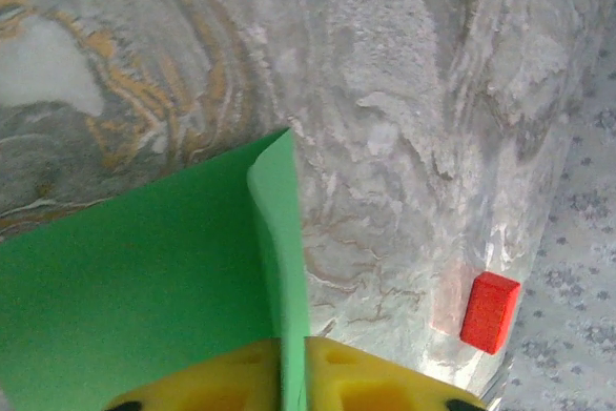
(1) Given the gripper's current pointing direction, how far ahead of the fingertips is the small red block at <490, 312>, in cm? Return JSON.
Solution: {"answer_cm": 20.2}
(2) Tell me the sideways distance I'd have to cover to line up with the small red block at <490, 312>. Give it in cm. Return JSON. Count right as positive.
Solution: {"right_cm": 16.7}
